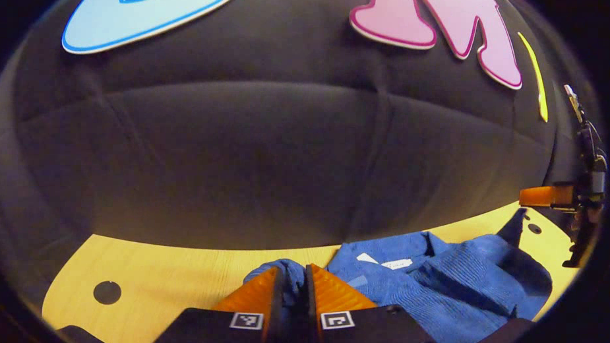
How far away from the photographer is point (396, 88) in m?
0.218

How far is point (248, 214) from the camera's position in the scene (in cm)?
25.9

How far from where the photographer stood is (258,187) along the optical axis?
244 millimetres

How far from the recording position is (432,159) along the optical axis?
0.268 meters

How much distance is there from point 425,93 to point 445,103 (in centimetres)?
4.2

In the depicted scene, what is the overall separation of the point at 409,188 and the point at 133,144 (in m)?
0.373

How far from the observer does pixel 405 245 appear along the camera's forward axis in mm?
275

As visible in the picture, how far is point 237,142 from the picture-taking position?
0.214 meters

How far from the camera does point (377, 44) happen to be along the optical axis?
19.0cm

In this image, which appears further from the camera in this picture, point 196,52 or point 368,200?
point 368,200

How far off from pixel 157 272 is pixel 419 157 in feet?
1.335

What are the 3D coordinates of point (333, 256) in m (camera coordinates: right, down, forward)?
(0.042, 0.139, 0.279)

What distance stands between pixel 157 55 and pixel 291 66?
5.75 inches

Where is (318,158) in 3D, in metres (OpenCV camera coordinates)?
(0.016, -0.017, 0.241)

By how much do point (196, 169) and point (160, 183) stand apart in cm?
5.6

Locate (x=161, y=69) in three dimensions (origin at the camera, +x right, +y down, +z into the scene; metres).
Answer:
(-0.146, -0.121, 0.156)

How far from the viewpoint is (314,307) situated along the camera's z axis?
3.23 inches

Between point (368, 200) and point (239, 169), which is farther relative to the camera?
point (368, 200)

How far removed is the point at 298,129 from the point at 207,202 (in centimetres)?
15.0

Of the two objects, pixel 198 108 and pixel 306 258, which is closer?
pixel 198 108

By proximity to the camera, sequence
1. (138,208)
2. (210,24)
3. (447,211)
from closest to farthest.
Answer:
1. (210,24)
2. (138,208)
3. (447,211)

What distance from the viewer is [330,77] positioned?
0.202 metres

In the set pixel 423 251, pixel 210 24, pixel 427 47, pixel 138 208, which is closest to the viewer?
pixel 210 24
